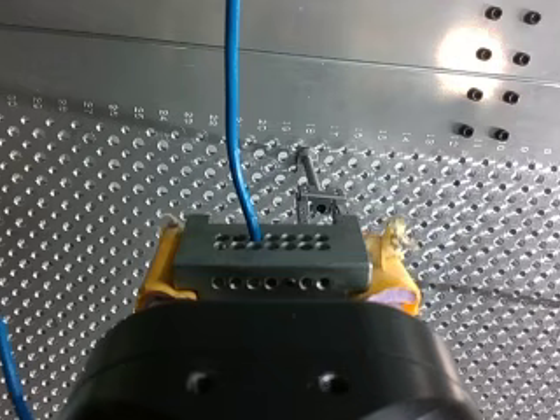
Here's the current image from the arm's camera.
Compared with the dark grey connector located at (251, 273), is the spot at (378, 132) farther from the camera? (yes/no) Yes
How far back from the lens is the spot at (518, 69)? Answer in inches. 16.6 in
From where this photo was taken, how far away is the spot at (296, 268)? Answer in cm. 11.2 cm
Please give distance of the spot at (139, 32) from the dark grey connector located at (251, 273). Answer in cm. 34.0 cm
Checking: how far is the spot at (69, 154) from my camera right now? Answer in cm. 43.4 cm
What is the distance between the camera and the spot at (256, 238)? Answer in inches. 4.7 in
